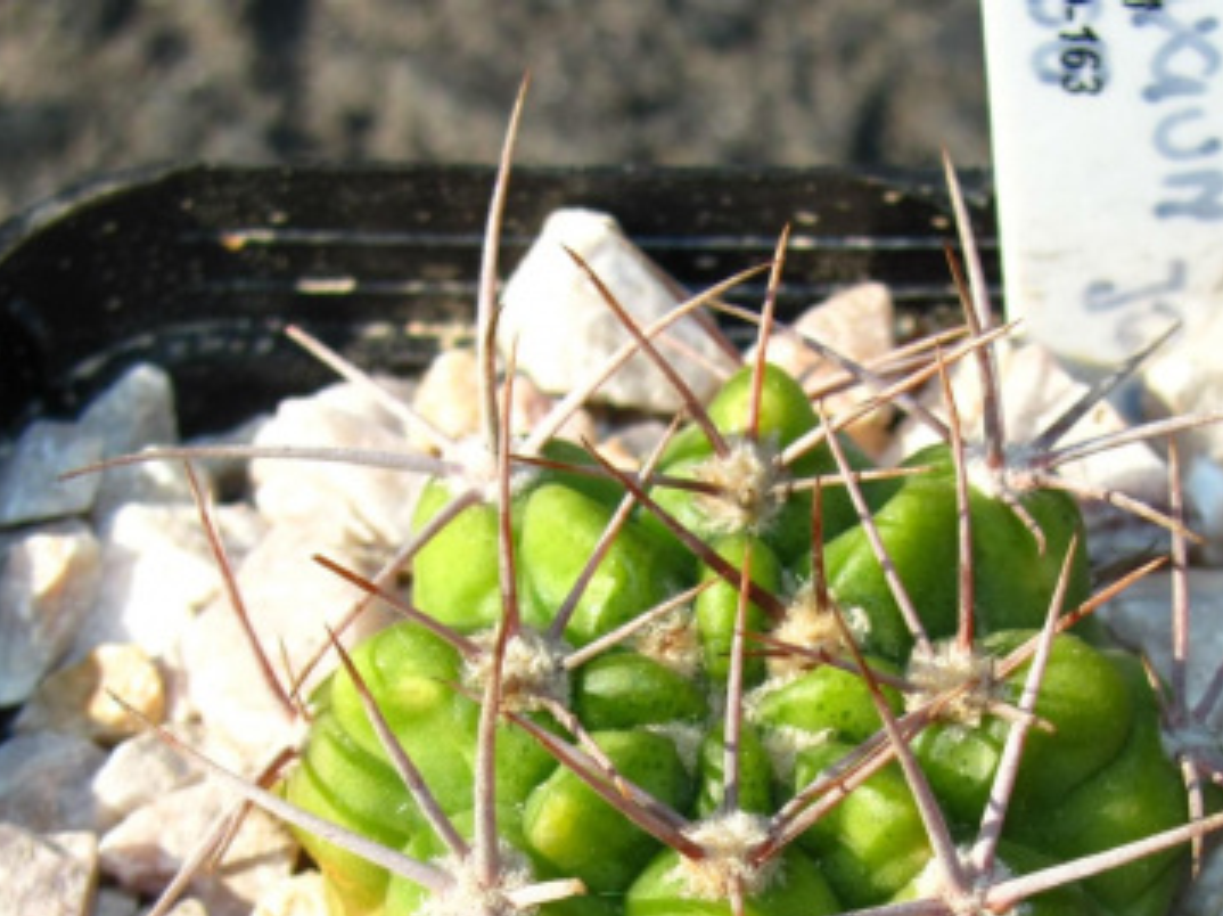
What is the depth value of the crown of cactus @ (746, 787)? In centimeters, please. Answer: 13.7 cm
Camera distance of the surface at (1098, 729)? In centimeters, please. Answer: 14.1 cm
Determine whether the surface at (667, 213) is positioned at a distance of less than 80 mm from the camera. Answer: no
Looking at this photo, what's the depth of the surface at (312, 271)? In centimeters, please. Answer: 18.2 cm
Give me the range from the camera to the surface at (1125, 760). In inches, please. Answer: 5.6 in
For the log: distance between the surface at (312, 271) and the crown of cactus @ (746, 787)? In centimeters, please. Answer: 5.6 cm
